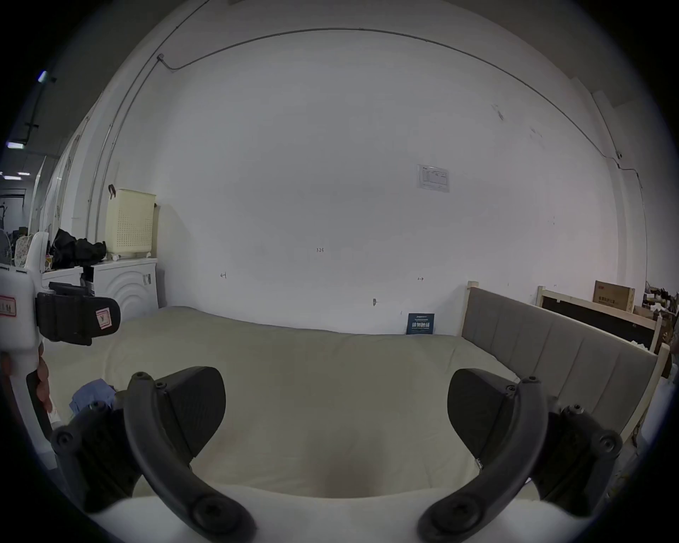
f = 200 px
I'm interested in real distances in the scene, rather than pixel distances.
**I want to know how far the point at (428, 235) is from the point at (294, 424). Round it. Tell me briefly.**
Roughly 45 inches in a straight line.

**What's the depth to the point at (488, 238)? Round it. Tell me briefly.**
Approximately 44 inches.

**So how far away from us is the point at (224, 138) in this picture? Round it. Answer in a sentence.**
The point at (224, 138) sits about 42 inches away.

**How far away does the point at (428, 235) sit from the point where this was shot? Round it. Answer in a sentence.**
It's 44 inches away.

